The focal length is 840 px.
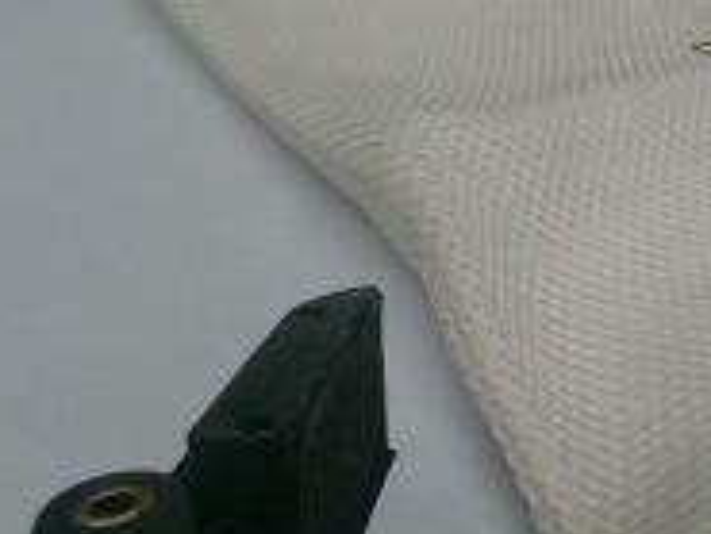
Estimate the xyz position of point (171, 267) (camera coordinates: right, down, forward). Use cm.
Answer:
(-4.4, 0.0, 22.1)

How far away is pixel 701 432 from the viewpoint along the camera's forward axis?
0.16 metres

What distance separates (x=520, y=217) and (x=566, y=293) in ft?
0.09

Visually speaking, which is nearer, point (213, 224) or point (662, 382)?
point (662, 382)

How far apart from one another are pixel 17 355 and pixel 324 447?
0.15 meters

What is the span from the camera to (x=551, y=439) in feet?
0.55

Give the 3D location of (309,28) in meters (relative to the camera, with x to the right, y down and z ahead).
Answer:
(-0.014, -0.081, 0.297)

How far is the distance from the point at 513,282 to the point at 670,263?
40mm

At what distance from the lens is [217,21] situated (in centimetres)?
30.5

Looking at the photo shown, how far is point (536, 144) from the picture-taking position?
9.15 inches

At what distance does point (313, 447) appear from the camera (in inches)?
2.98

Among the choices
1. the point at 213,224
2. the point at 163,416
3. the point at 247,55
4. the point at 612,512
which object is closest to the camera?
the point at 612,512

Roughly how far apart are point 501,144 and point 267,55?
0.09m

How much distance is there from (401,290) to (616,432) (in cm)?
6.4

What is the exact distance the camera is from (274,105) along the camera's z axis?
0.861 ft

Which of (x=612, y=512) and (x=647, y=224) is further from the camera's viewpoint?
(x=647, y=224)

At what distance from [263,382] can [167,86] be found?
0.708 ft

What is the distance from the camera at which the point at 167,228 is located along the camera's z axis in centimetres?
23.2

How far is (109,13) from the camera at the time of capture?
0.32 m

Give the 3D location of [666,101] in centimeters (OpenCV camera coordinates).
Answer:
(9.5, -5.1, 24.5)

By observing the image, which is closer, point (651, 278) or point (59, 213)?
point (651, 278)

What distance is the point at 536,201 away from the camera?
0.718 ft

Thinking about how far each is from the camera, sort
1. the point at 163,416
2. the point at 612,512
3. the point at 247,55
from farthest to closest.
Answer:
the point at 247,55 → the point at 163,416 → the point at 612,512
